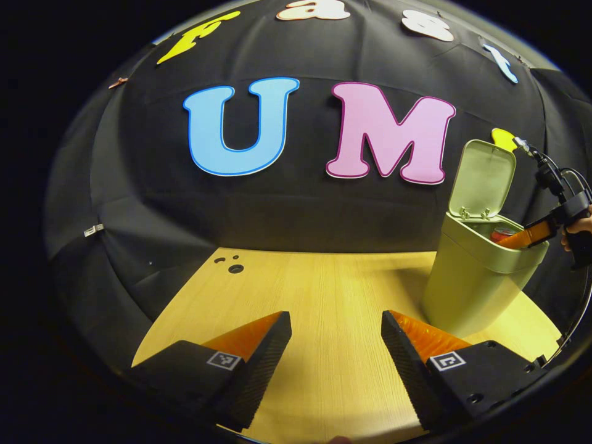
1. Report the depth value at the spot at (275, 192).
Options: 32.5 inches | 21.8 inches
21.8 inches
2. Report the depth value at the spot at (249, 174).
Options: 39.0 inches | 73.4 inches | 20.7 inches
20.7 inches
3. Report the depth value at the spot at (179, 265).
Options: 50.5 inches | 28.2 inches
28.2 inches
4. Report the depth value at the spot at (465, 222).
Options: 23.2 inches | 12.1 inches
12.1 inches
5. Report the depth value at the spot at (193, 324).
Options: 15.1 inches | 33.2 inches
15.1 inches
6. Report the depth value at the spot at (425, 169).
Options: 4.8 inches | 33.4 inches | 17.4 inches | 9.1 inches
17.4 inches
7. Where along the depth axis is the spot at (242, 103), counting from the camera?
Options: 16.3 inches | 40.3 inches | 25.6 inches
16.3 inches
